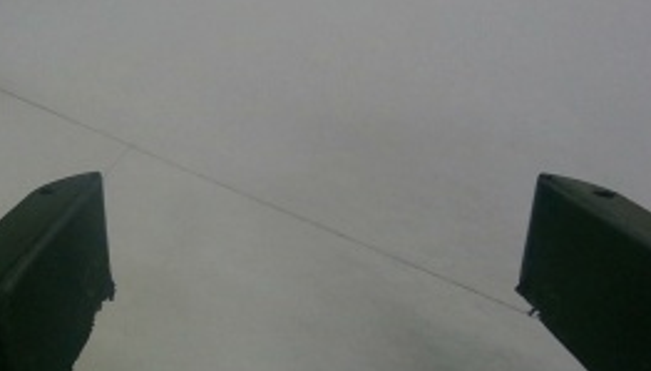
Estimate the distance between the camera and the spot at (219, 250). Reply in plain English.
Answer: Maybe 0.147 m.
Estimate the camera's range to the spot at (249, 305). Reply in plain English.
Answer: Close to 0.137 m.
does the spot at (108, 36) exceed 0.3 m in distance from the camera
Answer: no
